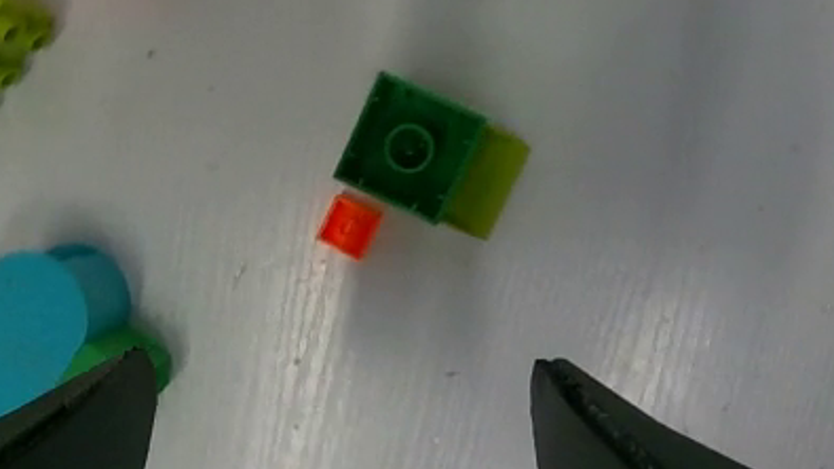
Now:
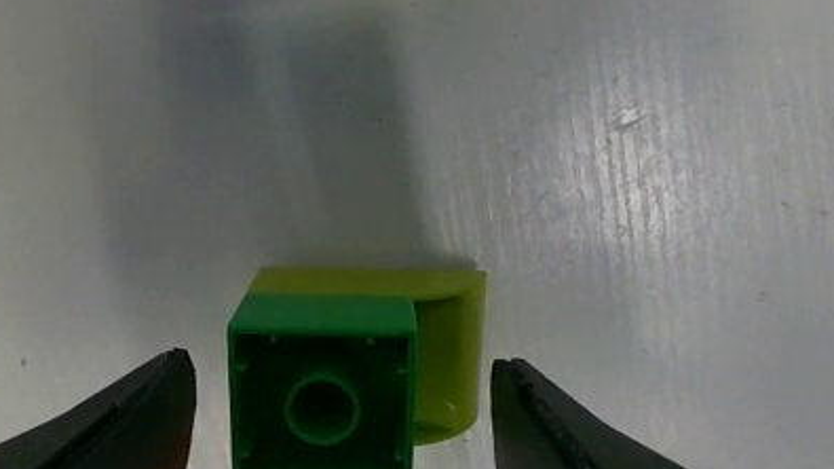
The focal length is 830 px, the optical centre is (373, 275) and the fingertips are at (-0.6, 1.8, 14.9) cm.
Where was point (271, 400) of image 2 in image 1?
[382, 127]
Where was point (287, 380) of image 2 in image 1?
[396, 120]
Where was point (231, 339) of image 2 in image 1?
[376, 74]
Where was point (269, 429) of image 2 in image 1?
[373, 145]
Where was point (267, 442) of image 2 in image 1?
[368, 152]
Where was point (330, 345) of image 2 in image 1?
[429, 108]
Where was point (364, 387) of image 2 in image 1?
[438, 143]
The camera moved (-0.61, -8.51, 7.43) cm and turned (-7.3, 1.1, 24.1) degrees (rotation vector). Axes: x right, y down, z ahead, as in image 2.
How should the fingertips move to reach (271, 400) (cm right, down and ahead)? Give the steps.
Match in image 1: (382, 127)
Lens distortion: small
Corrected for the turn = (382, 127) rotated by (7.3, -1.1, -24.1) degrees = (281, 31)
Shift in y = 31 - 400 = -369 px
Pixels from centre = 31 - 275 = -244 px
Depth = (focal length * move down - pixels from centre * move ahead) / shift = (830 * (-8.51) - (-244) * 7.43) / (-369) = (-7063.3 - (-1812.92)) / (-369) = -5250.38 / (-369) = 14.2 cm
Right of the camera = (x - centre x) * depth / focal length = (271 - 373) * 14.2 / 830 = -1.7 cm
Down from the camera = (y - centre y) * depth / focal length = (400 - 275) * 14.2 / 830 = 2.1 cm
Offset = (right, down, depth) - fingertips = (-1.7, 2.1, 14.2) - (-0.6, 1.8, 14.9) = (-1.1, 0.3, -0.7) cm
Would closing now pinch that exact spot? yes
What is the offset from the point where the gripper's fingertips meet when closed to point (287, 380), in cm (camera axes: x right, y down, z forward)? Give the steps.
Match in image 1: (396, 120)
Lens distortion: small
Corrected for the turn = (396, 120) rotated by (7.3, -1.1, -24.1) degrees = (291, 18)
Shift in y = 18 - 380 = -362 px
Pixels from centre = 18 - 275 = -257 px
Depth = (focal length * move down - pixels from centre * move ahead) / shift = (830 * (-8.51) - (-257) * 7.43) / (-362) = (-7063.3 - (-1909.51)) / (-362) = -5153.79 / (-362) = 14.2 cm
Right of the camera = (x - centre x) * depth / focal length = (287 - 373) * 14.2 / 830 = -1.5 cm
Down from the camera = (y - centre y) * depth / focal length = (380 - 275) * 14.2 / 830 = 1.8 cm
Offset = (right, down, depth) - fingertips = (-1.5, 1.8, 14.2) - (-0.6, 1.8, 14.9) = (-0.9, 0.0, -0.7) cm
Would closing now pinch that exact spot? yes
